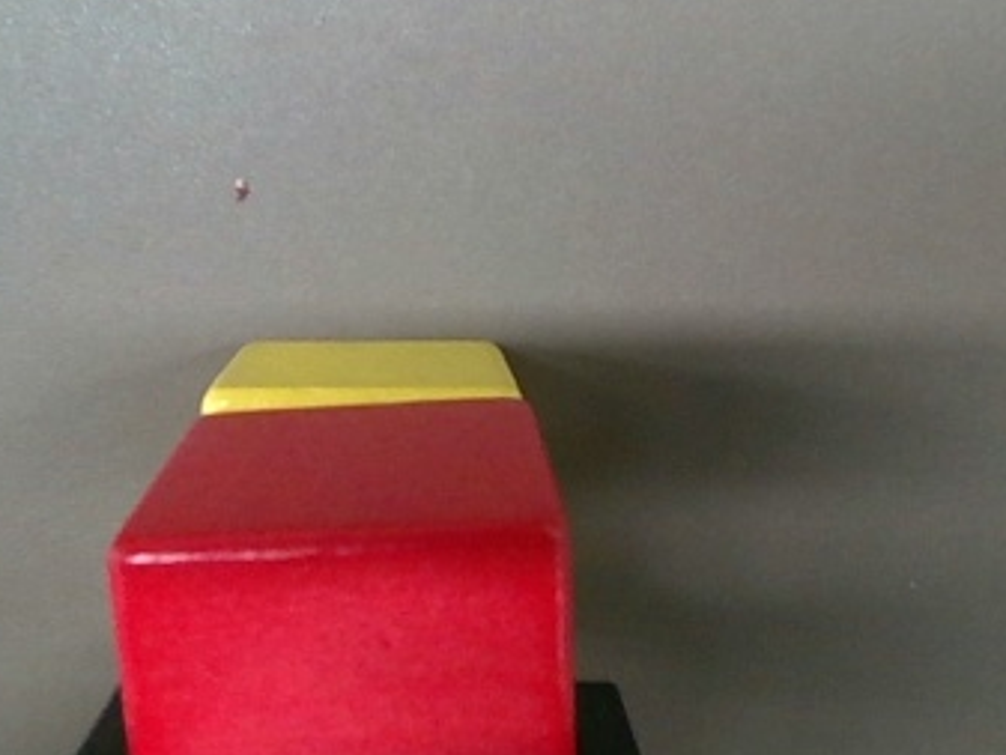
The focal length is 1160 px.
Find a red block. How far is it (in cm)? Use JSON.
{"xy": [344, 580], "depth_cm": 12.4}
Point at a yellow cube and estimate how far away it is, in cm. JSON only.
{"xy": [276, 371], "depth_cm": 19.4}
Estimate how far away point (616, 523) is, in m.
0.22
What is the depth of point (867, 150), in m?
0.22
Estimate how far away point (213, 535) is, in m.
0.12
